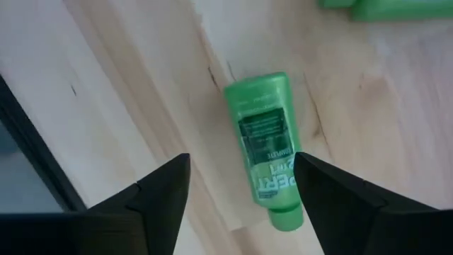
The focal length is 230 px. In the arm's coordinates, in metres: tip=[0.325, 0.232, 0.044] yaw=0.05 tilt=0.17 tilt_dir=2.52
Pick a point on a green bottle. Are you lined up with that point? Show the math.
Green bottle: pixel (265, 163)
Spot straight below the gripper: (250, 150)
Gap right in the image ≈ 0.009 m
Gap up in the image ≈ -0.007 m
Image right, in the arm's axes = (cos(yaw), sin(yaw)) = (cos(0.05), sin(0.05)) = (0.999, 0.050)
Image up, in the arm's axes = (-sin(yaw), cos(yaw)) = (-0.050, 0.999)
Move = gap right × image right + gap up × image up = 0.009 × (0.999, 0.050) + (-0.007) × (-0.050, 0.999) = (0.009, -0.007) m
Goal = tip + move = (0.325, 0.232) + (0.009, -0.007) = (0.334, 0.225) m
Distance to move = √(0.009² + (-0.007)²) = 0.011 m
Lined up (within 0.02 m)? 0.011 < 0.02, so yes
